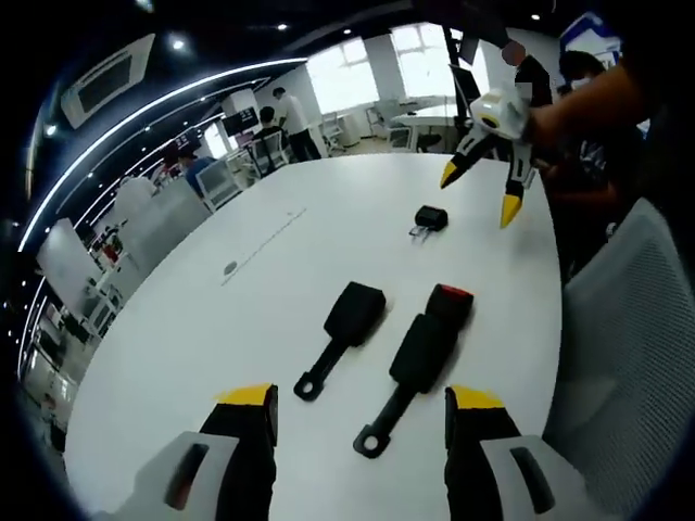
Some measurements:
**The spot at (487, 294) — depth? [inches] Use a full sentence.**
The spot at (487, 294) appears at a camera distance of 10.6 inches.

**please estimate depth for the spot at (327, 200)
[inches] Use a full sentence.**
Measured from the camera, the spot at (327, 200) is 22.9 inches away.

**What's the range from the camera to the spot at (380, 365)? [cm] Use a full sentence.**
In camera coordinates, the spot at (380, 365) has a depth of 24.2 centimetres.

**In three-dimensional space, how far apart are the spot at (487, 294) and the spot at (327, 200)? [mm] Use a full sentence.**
The distance of the spot at (487, 294) from the spot at (327, 200) is about 459 millimetres.

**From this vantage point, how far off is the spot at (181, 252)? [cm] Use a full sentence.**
Looking through the camera, the spot at (181, 252) is about 65.4 centimetres away.

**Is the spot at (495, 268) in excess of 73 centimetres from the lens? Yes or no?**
No

